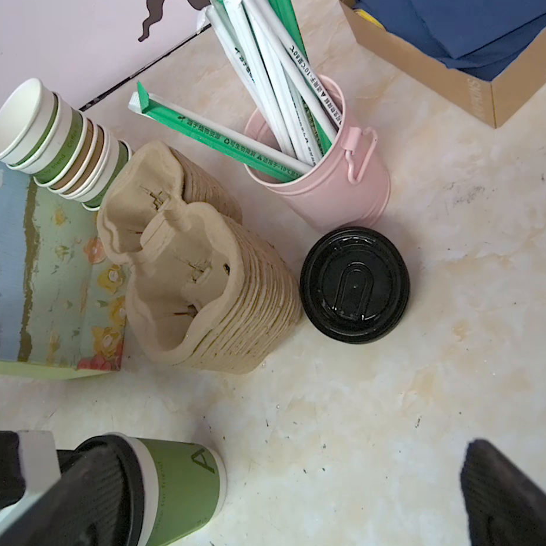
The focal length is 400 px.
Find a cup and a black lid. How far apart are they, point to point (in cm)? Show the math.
Cup: pixel (341, 193), depth ≈ 32.0 cm
Black lid: pixel (353, 274), depth ≈ 34.2 cm
Difference in the image plane ≈ 6.5 cm
Depth difference = 34.2 − 32.0 = 2.2 cm
Total distance = √(difference in the image plane² + depth difference²) = √(6.5² + 2.2²) = 6.9 cm
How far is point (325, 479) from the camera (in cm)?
32.2
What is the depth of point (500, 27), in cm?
32.2
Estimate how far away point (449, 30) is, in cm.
34.2
